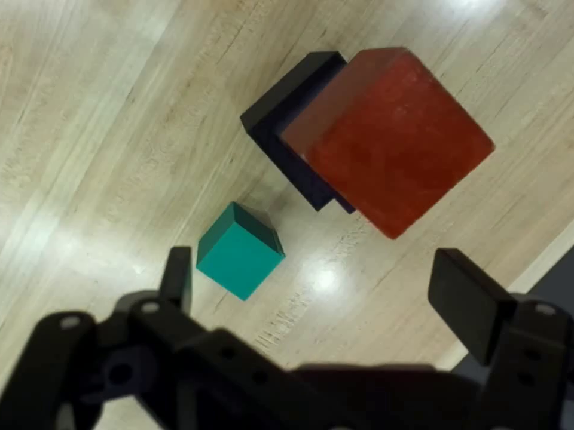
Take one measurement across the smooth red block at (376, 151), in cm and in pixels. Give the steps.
Physical size ≈ 4.8 cm
Endpoints: (338, 191), (441, 85)
Size in the image = sqrt((441 - 338)^2 + (191 - 85)^2) = 148 px
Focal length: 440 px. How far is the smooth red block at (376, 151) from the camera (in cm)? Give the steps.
Distance from the camera = focal length * physical size / size in the image = 440 * 4.8 / 148 = 14.3 cm
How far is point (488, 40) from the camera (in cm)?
30.4
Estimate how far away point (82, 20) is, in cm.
29.0
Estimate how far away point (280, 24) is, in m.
0.29
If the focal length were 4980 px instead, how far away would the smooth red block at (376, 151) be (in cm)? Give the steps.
Distance from the camera = focal length * physical size / size in the image = 4980 * 4.8 / 148 = 161.5 cm
